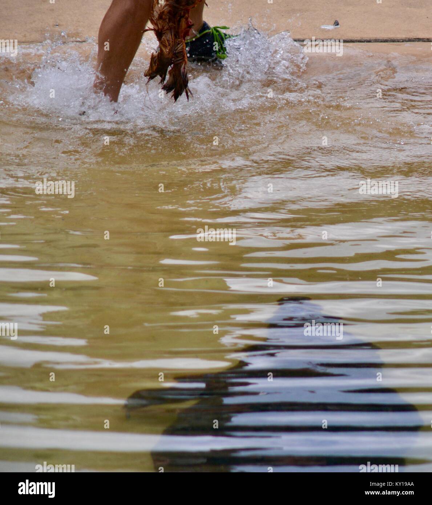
In camera coordinates, the dark shoe has a depth of 9.0 ft.
In camera coordinates, pixel (386, 388) has a depth of 5.1 ft.
In camera coordinates, pixel (242, 73) has a depth of 8.9 ft.
